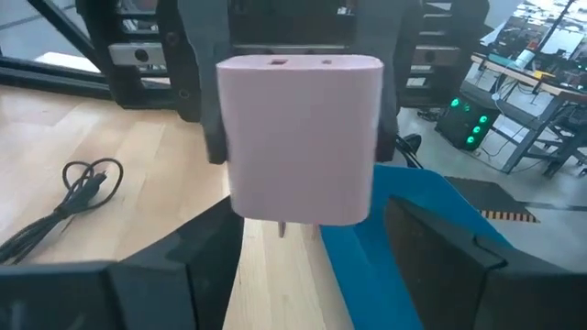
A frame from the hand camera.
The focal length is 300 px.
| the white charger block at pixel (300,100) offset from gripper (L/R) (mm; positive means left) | 9 |
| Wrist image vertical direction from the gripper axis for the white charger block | up |
